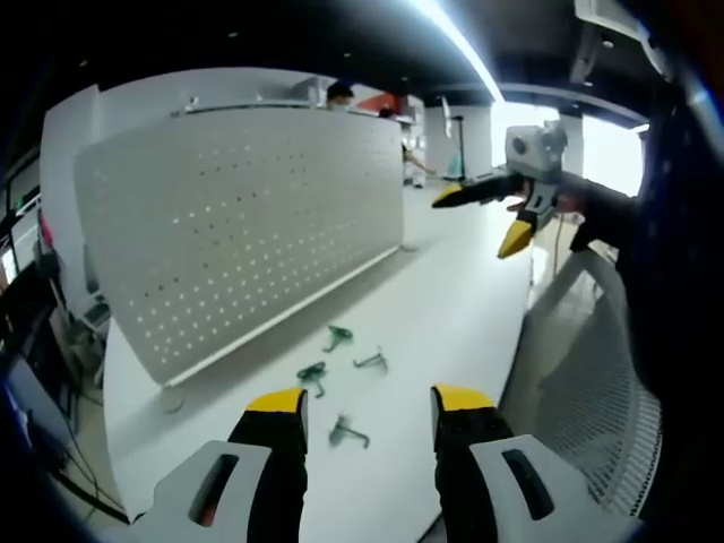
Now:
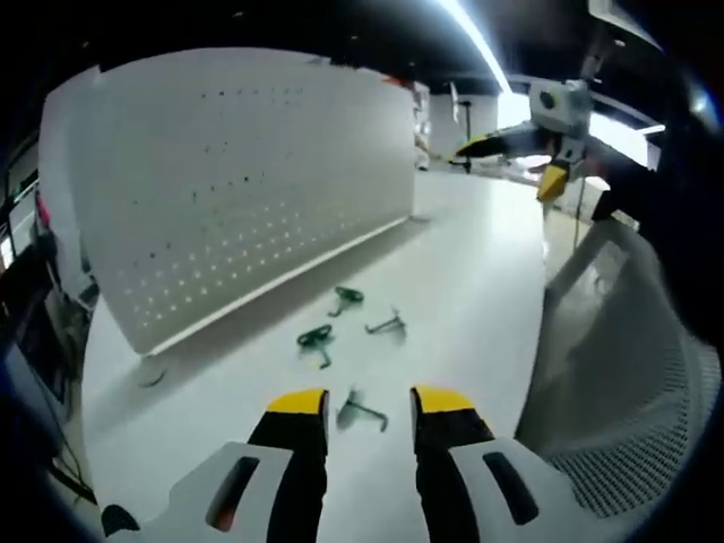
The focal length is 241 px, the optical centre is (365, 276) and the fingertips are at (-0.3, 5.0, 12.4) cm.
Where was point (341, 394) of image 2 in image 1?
[331, 419]
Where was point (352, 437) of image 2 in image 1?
[340, 453]
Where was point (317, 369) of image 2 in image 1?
[313, 398]
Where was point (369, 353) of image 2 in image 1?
[356, 385]
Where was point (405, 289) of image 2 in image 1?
[391, 324]
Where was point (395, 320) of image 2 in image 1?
[378, 356]
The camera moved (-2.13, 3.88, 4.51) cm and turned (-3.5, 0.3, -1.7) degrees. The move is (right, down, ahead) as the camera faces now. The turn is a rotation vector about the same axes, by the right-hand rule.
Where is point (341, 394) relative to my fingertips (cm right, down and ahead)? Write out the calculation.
Same point in image 1: (331, 419)
Lens distortion: too large to triangulate
Depth by eye ≈ 20.7 cm
Right of the camera ≈ -2.3 cm
Down from the camera ≈ 11.2 cm
Offset = (right, down, depth) − fingertips = (-2.3, 11.2, 20.7) − (-0.3, 5.0, 12.4) = (-2.0, 6.2, 8.3) cm
Is that point where the fingertips would close? no
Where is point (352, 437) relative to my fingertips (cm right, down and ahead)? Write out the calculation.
Same point in image 1: (340, 453)
Lens distortion: too large to triangulate
Depth by eye ≈ 16.8 cm
Right of the camera ≈ -1.1 cm
Down from the camera ≈ 13.4 cm
Offset = (right, down, depth) − fingertips = (-1.1, 13.4, 16.8) − (-0.3, 5.0, 12.4) = (-0.8, 8.4, 4.4) cm
Is that point where the fingertips would close? no
